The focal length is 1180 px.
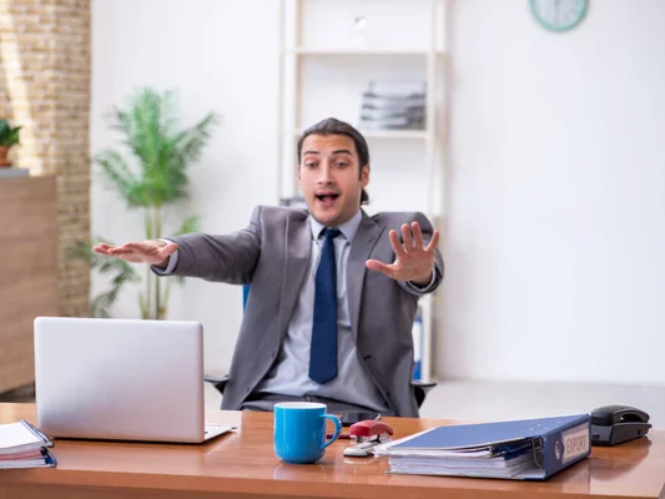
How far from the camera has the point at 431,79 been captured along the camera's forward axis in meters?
6.44

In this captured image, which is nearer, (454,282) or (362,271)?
(362,271)

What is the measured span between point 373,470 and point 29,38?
507 centimetres

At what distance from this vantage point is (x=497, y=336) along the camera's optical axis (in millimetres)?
6750

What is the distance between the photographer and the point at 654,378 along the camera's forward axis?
21.6 feet

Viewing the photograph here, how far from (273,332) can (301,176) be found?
1.52 feet

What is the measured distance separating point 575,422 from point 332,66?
4887mm

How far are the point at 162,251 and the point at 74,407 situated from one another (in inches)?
30.4

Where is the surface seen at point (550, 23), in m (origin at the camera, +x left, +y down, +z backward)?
(-1.21, -1.25, -6.54)

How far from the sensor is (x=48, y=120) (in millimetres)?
6576

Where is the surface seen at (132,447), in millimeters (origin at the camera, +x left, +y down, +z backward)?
(379, 376, -2241)

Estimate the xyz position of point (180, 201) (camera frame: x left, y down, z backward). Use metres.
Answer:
(0.90, -0.28, -6.99)

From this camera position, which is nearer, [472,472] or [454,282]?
[472,472]

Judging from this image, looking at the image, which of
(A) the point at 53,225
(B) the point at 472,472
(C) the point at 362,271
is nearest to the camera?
(B) the point at 472,472

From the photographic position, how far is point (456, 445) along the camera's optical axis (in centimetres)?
203

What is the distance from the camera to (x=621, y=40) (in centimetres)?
651

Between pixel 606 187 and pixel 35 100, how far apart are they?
10.6 ft

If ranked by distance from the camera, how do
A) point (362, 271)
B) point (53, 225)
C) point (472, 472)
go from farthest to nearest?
point (53, 225) > point (362, 271) > point (472, 472)

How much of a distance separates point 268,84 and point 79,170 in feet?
4.00

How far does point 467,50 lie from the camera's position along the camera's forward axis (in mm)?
6683

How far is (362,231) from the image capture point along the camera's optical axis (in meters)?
3.29

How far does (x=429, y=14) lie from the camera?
21.9 feet

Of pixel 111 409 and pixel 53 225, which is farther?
pixel 53 225
